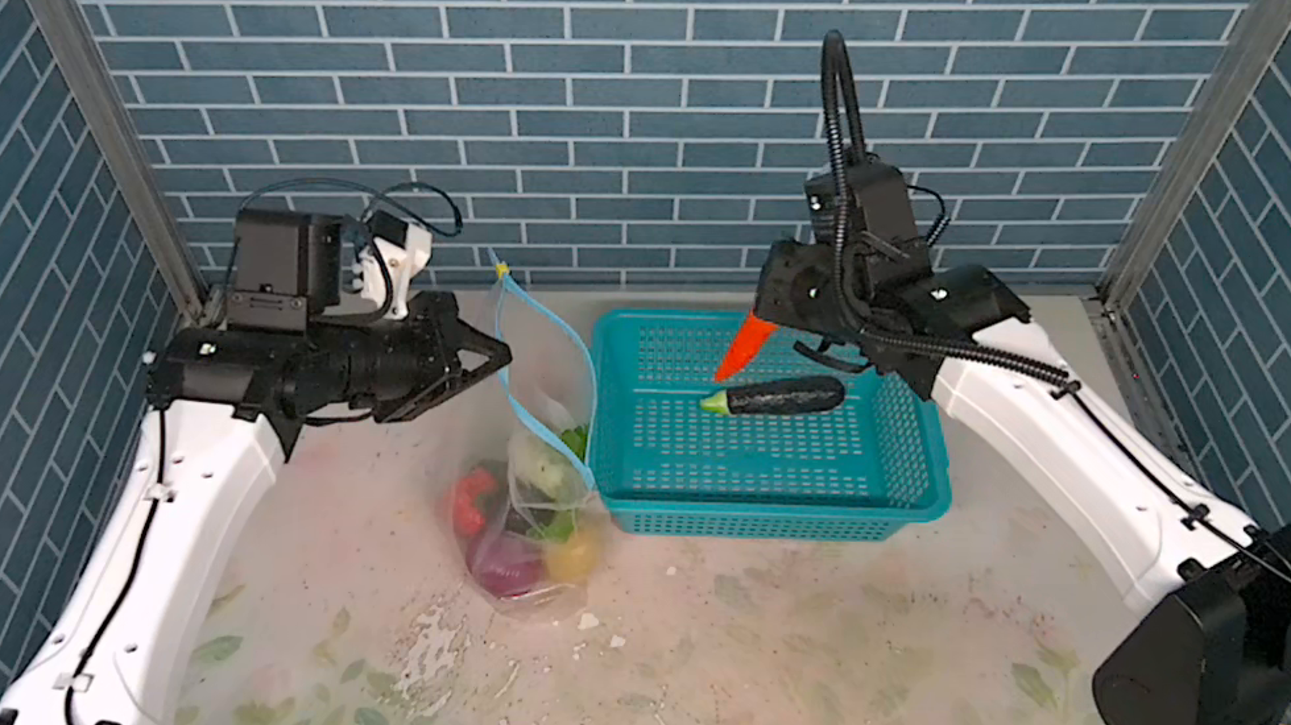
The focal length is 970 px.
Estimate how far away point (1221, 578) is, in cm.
51.3
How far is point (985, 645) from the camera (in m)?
0.951
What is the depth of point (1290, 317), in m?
0.959
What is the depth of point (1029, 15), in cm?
98.8
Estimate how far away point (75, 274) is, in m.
1.018
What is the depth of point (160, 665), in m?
0.450
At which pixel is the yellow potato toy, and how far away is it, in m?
(578, 552), 0.912 m
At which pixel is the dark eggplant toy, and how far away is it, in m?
(744, 402), 1.084 m
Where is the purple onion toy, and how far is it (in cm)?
(507, 564), 91.8 cm
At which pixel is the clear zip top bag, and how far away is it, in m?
(541, 533), 0.838 m
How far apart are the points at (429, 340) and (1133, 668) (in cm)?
46.5
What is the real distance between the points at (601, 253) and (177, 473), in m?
0.788
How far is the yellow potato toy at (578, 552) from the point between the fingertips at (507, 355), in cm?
24.0
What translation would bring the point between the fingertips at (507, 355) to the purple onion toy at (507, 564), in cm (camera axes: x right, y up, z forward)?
-1.8, -19.5, 15.4
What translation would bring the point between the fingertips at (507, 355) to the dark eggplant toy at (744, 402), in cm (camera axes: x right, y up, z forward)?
22.8, -4.6, 32.0
